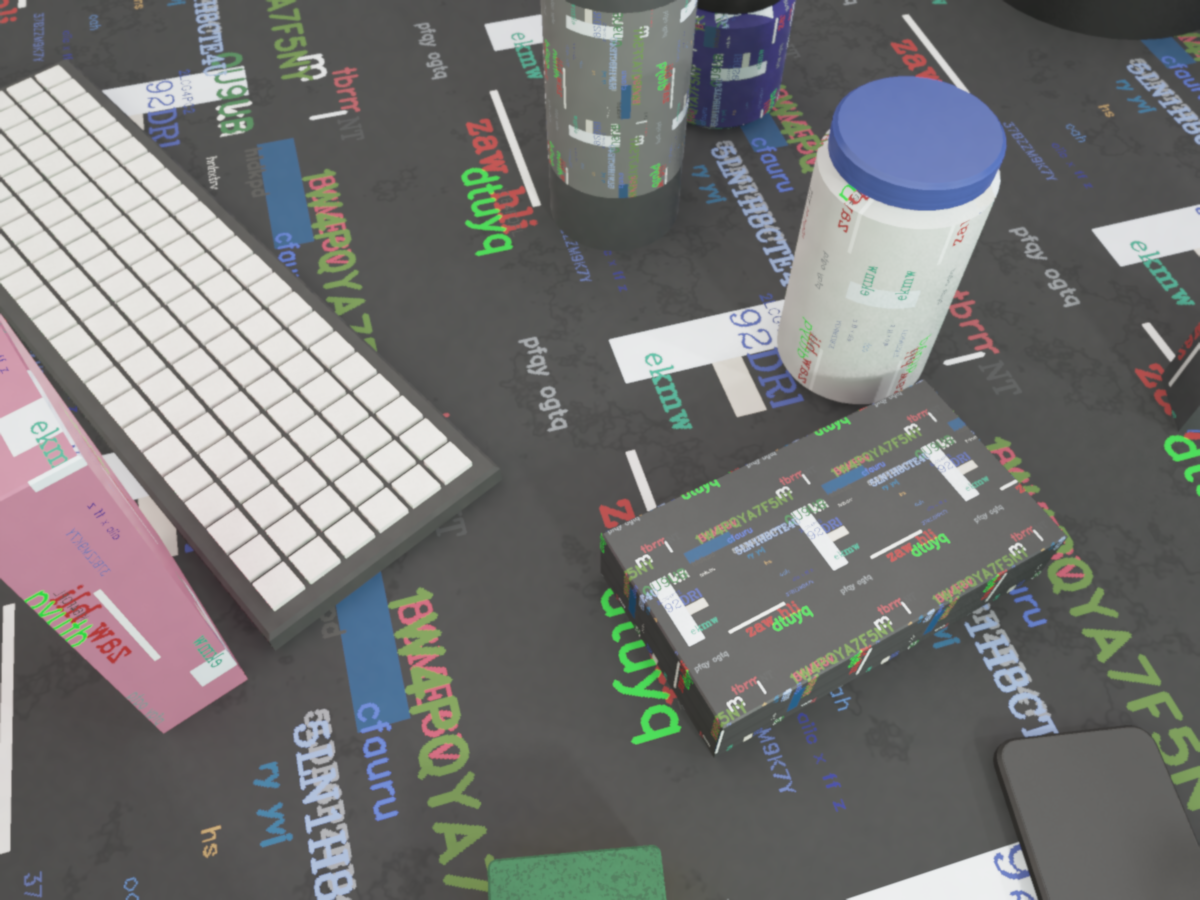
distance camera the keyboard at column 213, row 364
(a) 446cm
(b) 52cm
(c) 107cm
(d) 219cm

(b) 52cm

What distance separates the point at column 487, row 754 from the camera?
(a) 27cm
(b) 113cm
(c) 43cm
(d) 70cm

(c) 43cm

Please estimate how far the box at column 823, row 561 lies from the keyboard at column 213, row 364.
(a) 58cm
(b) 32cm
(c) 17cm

(b) 32cm

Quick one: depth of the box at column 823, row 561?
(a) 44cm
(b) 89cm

(a) 44cm

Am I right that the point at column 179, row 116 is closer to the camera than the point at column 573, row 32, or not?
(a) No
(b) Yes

(a) No

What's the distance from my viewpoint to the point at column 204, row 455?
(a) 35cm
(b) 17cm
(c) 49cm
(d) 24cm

(c) 49cm

